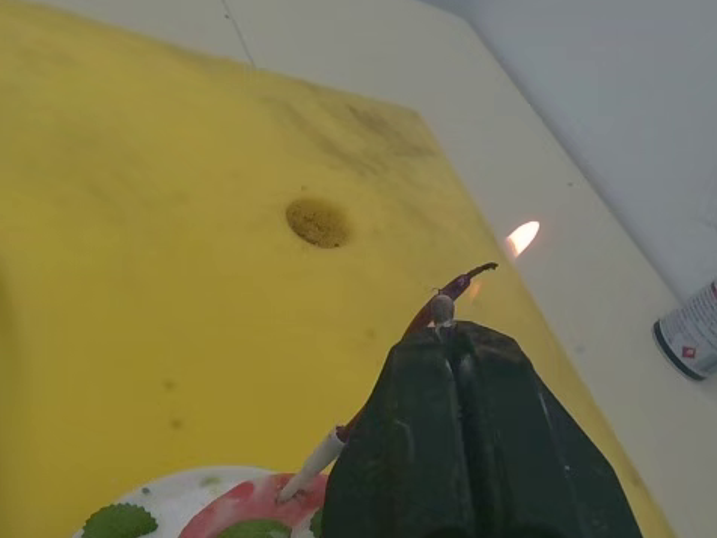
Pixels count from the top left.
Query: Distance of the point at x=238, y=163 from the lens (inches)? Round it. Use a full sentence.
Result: The estimated depth of the point at x=238, y=163 from the camera is 13 in.
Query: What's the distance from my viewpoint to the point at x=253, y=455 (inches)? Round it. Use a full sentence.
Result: Seen from the camera, the point at x=253, y=455 lies at a depth of 9 in.
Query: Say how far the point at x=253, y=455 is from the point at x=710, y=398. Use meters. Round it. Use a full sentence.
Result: The point at x=253, y=455 and the point at x=710, y=398 sit about 0.41 m from each other.
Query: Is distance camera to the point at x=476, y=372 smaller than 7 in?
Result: Yes
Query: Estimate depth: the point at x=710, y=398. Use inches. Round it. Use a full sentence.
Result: In this image, the depth of the point at x=710, y=398 is roughly 18 in.
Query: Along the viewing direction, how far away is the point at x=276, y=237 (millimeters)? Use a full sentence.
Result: The range from the camera to the point at x=276, y=237 is 308 mm.
